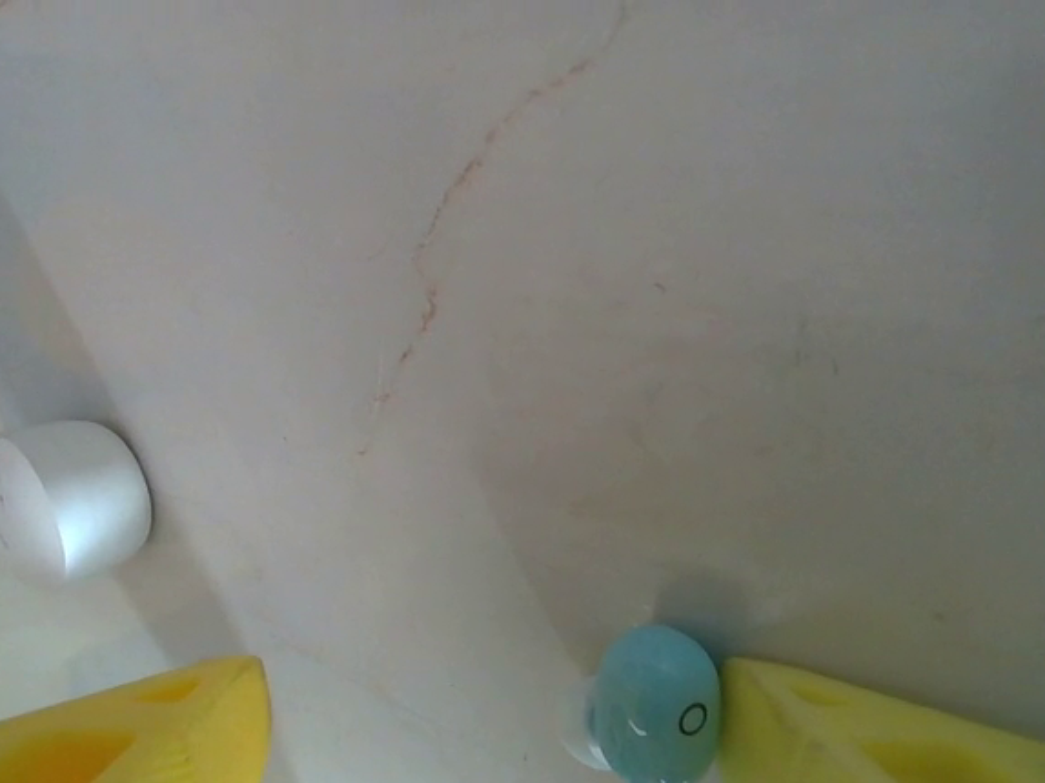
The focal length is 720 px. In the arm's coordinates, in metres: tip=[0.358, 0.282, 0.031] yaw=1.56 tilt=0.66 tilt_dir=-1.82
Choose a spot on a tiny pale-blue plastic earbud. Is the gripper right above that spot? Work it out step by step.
Tiny pale-blue plastic earbud: at (654, 718)
Going straight down, the gripper lands at: (565, 633)
Error right in the image ≈ 0.020 m
Error up in the image ≈ 0.003 m
Image right, in the arm's axes = (cos(yaw), sin(yaw)) = (cos(1.56), sin(1.56)) = (0.011, 1.000)
Image up, in the arm's axes = (-sin(yaw), cos(yaw)) = (-1.000, 0.011)
Move = error right · image right + error up · image up = 0.020 · (0.011, 1.000) + 0.003 · (-1.000, 0.011) = (-0.003, 0.020) m
Goal = tip + move = (0.358, 0.282) + (-0.003, 0.020) = (0.355, 0.302) m
Length of the move = √((-0.003)² + 0.020²) = 0.02022 m
Lined up (within 0.02 m)? 0.02022 ≥ 0.02, so no
